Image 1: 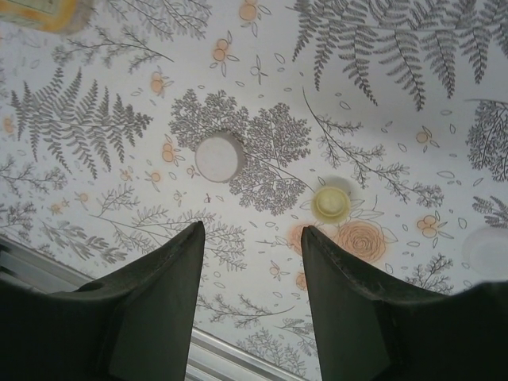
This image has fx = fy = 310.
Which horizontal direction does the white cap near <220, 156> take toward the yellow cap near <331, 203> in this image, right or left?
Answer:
Right
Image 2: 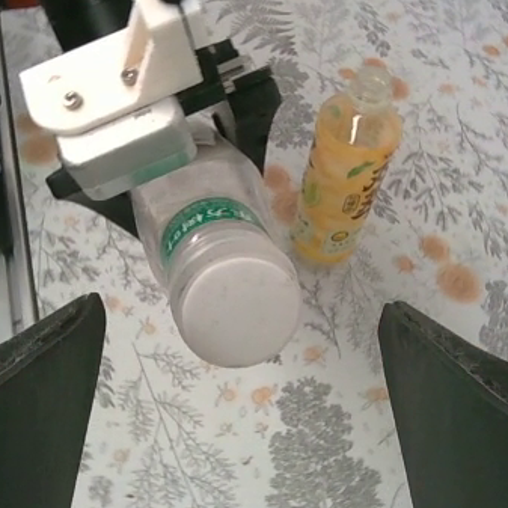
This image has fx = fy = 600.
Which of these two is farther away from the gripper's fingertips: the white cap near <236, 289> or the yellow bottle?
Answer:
The yellow bottle
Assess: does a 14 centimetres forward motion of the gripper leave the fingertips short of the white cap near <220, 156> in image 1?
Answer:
No
